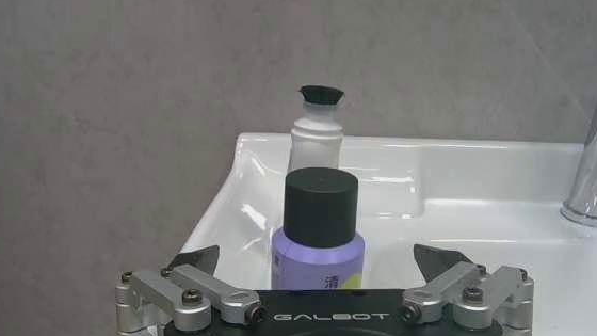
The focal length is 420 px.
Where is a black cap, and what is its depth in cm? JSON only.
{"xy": [321, 194], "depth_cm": 18.2}
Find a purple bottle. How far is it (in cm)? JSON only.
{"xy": [319, 250], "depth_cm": 18.5}
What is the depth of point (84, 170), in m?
0.537
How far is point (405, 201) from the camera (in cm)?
46.2
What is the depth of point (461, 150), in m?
0.486
